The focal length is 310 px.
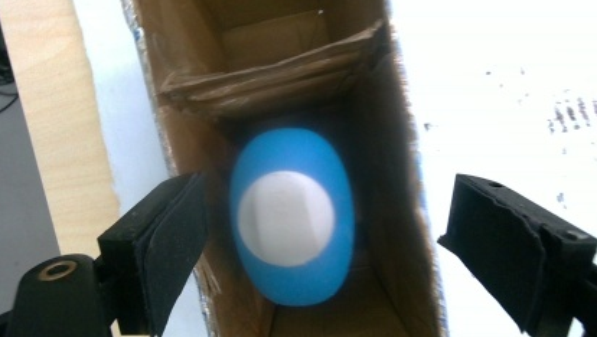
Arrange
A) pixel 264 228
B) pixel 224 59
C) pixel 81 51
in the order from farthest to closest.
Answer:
pixel 81 51 > pixel 224 59 > pixel 264 228

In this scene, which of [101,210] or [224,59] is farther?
[101,210]

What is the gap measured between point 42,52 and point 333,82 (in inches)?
12.40

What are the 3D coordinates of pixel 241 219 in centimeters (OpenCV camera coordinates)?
(-2.0, 1.8, 10.8)

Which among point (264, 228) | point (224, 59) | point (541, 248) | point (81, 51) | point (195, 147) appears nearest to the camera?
point (541, 248)

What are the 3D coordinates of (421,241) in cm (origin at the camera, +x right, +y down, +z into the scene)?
(5.2, 3.1, 13.3)

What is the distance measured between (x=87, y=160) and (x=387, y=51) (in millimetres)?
317

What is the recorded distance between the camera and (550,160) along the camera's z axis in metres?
0.295

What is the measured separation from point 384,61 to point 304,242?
0.281 ft

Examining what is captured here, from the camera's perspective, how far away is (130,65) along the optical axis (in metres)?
0.303

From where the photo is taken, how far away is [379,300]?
0.737 feet

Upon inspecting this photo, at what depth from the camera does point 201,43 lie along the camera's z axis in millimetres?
215

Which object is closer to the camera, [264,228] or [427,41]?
[264,228]

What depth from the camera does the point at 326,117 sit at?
290 mm

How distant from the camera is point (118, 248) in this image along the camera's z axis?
6.1cm

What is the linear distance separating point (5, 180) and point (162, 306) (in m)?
1.275

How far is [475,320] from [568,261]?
0.295 meters

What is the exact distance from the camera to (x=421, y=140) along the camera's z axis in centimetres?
29.5

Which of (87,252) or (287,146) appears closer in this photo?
(287,146)

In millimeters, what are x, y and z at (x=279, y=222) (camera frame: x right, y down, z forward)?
(-7, 18, 106)

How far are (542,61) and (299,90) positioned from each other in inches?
9.97

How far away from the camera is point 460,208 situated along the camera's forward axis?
9.3 centimetres

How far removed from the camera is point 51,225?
973mm
